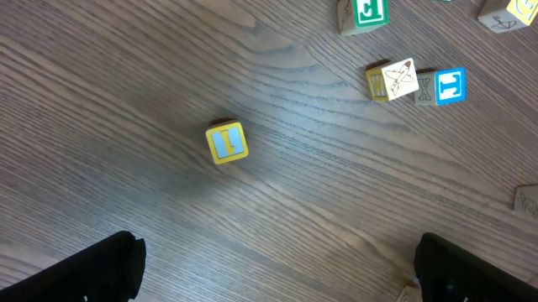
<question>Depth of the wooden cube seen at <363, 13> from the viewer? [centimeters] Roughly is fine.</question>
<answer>22 cm</answer>
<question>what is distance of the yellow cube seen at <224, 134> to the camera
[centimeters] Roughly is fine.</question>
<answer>22 cm</answer>
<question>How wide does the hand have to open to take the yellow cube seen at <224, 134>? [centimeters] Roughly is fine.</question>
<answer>3 cm</answer>
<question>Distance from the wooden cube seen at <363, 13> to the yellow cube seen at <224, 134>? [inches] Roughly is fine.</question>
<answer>6 in</answer>
